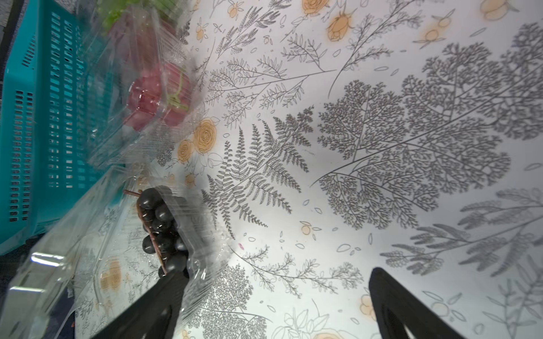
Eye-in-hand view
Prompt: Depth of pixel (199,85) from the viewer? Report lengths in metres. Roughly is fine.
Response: 0.25 m.

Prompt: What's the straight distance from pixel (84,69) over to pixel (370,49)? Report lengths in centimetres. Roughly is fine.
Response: 40 cm.

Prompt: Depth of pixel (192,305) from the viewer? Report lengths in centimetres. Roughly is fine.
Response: 22 cm.

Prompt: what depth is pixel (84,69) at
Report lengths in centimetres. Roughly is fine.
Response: 29 cm.

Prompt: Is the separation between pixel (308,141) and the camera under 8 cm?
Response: No.

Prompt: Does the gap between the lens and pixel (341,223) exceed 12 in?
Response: No.

